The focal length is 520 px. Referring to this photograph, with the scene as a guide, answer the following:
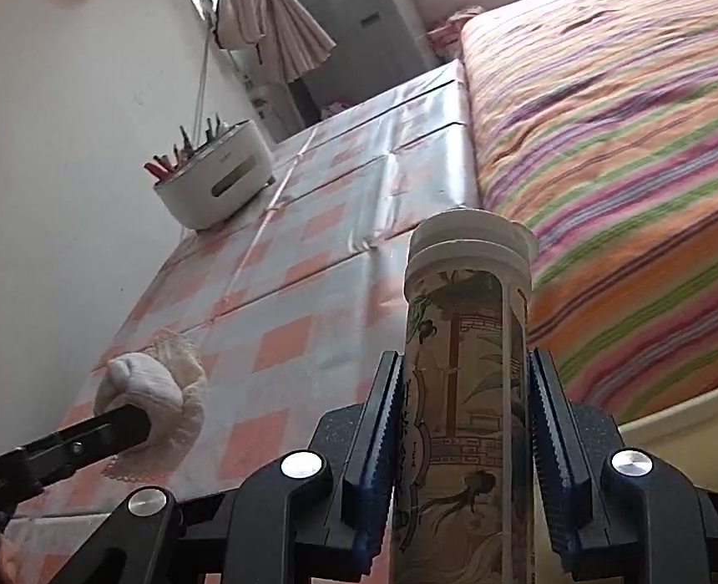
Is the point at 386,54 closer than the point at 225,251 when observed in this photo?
No

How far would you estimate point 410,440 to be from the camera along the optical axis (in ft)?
0.320

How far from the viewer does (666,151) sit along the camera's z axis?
0.335 meters

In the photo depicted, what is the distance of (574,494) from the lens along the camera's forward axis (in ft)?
0.238

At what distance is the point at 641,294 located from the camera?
28.0 centimetres

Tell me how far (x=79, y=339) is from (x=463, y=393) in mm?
983

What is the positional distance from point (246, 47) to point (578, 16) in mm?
1267

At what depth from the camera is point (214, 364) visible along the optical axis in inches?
18.91

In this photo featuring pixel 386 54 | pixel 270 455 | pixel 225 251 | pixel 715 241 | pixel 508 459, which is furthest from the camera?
pixel 386 54

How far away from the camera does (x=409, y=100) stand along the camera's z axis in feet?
2.888

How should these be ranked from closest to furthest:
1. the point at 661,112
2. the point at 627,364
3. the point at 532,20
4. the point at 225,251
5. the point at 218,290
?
the point at 627,364 → the point at 661,112 → the point at 218,290 → the point at 225,251 → the point at 532,20

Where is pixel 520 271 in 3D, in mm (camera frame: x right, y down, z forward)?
(36, -4, 110)

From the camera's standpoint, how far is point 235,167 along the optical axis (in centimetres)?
83.8

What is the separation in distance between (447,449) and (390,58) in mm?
2253

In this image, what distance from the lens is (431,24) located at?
237.6cm

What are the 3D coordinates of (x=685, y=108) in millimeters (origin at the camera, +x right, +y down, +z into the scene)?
(278, -158, 360)

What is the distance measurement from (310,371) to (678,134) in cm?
34.6

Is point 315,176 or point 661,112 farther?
point 315,176

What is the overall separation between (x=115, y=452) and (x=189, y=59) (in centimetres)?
154.8

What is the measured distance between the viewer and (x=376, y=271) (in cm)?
45.1

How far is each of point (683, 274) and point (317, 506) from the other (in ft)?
0.923

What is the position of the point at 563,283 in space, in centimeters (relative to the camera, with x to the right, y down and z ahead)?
(13.0, -0.4, 31.2)
